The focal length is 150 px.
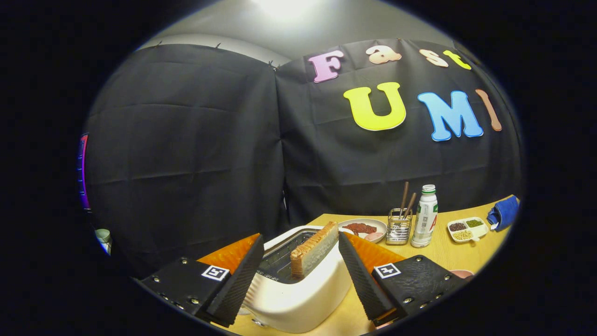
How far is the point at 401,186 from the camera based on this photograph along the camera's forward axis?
1.830 feet

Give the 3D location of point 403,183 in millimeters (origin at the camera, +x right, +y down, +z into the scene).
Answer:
(445, 64, 552)

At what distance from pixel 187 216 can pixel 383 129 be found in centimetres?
94.8

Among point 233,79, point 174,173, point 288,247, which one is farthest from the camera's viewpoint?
point 233,79

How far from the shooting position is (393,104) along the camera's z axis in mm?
536

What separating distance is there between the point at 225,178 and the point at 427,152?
89.9 centimetres

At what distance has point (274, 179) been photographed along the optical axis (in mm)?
815

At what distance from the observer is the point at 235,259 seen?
0.281 feet

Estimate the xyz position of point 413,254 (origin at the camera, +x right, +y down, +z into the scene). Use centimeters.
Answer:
(29.3, 25.4, 24.6)

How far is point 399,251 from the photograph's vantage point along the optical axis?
291 mm

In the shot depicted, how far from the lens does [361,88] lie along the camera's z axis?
0.611 metres

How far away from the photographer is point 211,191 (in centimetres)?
54.0

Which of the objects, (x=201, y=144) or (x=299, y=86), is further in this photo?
(x=299, y=86)

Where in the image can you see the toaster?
(299,298)

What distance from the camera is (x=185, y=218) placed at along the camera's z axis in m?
0.436

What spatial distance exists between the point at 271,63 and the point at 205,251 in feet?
4.622

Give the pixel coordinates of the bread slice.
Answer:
(313,249)

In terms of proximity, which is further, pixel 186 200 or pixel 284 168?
pixel 284 168

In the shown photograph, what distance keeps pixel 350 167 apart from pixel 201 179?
2.171 ft
